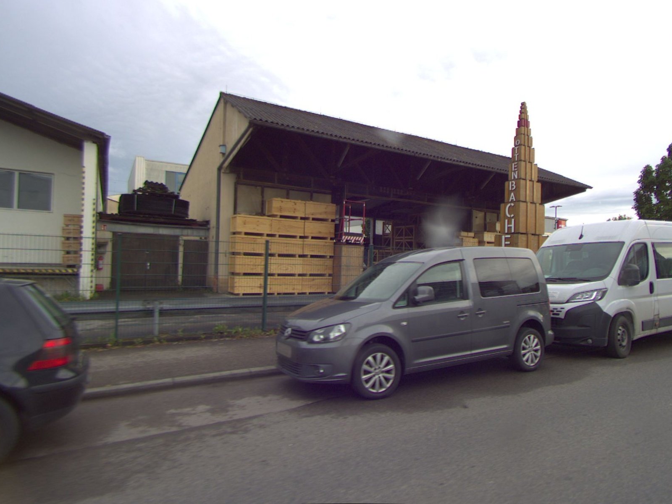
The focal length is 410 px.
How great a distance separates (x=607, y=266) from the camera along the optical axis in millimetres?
6952

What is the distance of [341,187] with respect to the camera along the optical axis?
1668 cm

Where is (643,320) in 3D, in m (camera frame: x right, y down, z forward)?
(5.62, 1.21, 7.29)

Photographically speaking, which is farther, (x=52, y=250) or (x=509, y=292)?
(x=52, y=250)

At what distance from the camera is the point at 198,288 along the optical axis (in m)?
16.9

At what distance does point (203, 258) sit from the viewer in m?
17.5

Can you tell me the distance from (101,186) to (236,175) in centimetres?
1054

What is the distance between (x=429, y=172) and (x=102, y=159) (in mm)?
13347

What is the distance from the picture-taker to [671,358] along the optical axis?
21.2 feet

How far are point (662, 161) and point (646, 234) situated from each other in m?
21.0

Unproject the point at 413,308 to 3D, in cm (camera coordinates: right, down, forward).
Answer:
(97, 69, 516)

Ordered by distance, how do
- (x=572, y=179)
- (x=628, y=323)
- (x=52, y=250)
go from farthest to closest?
(x=572, y=179) > (x=52, y=250) > (x=628, y=323)

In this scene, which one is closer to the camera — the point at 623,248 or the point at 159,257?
the point at 623,248

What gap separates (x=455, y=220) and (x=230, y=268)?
742 inches

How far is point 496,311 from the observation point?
18.9ft

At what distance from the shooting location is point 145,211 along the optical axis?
54.3 ft

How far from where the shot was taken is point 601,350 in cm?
706

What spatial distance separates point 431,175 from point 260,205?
7.74m

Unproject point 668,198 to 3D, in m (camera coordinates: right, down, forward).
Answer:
(18.79, -2.93, 22.49)

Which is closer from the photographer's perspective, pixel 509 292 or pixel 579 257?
pixel 509 292

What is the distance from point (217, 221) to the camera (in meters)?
15.9

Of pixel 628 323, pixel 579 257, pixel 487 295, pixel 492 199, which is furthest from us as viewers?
pixel 492 199

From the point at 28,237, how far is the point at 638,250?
17.1 meters
